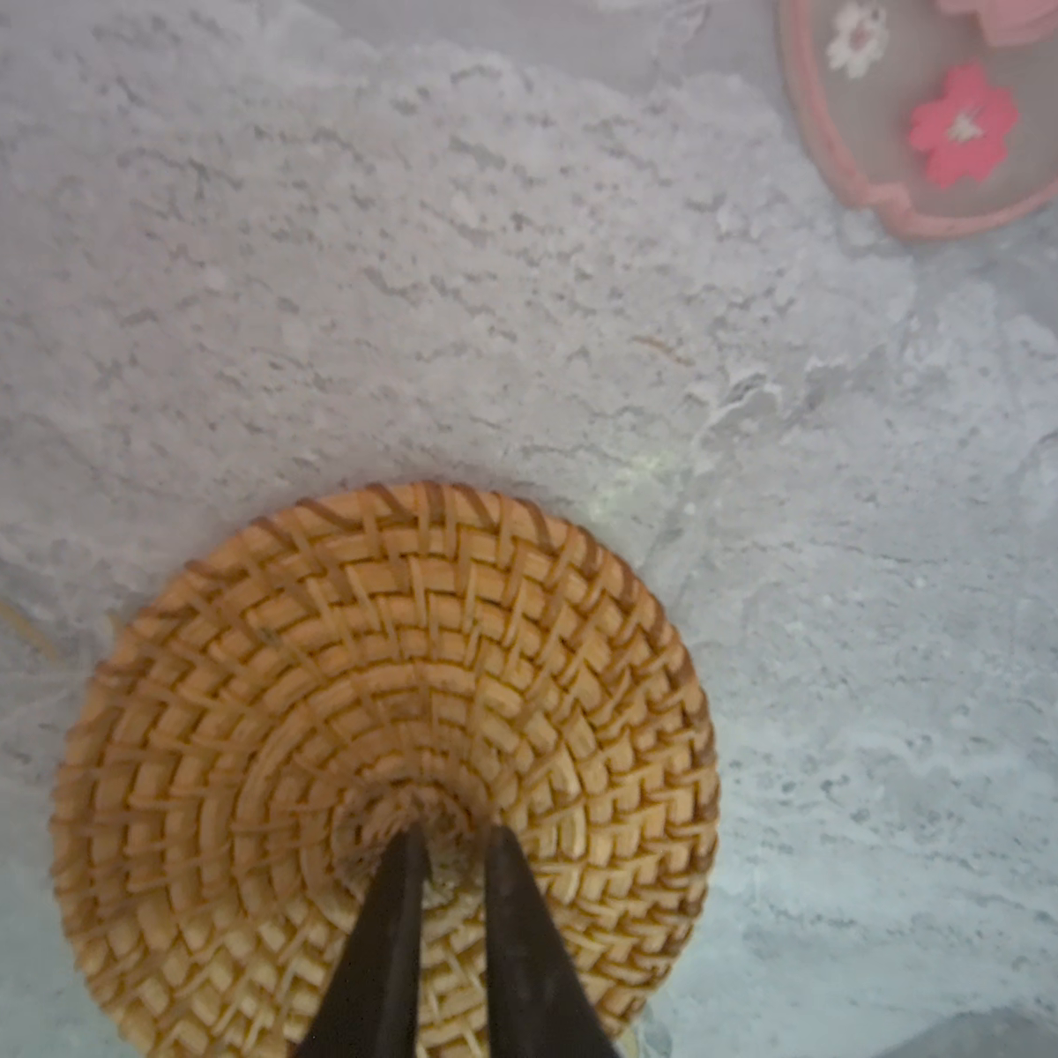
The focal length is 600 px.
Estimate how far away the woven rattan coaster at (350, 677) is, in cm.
9.3
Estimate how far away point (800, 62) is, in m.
0.093
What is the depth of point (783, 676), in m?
0.108
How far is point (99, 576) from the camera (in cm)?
8.9
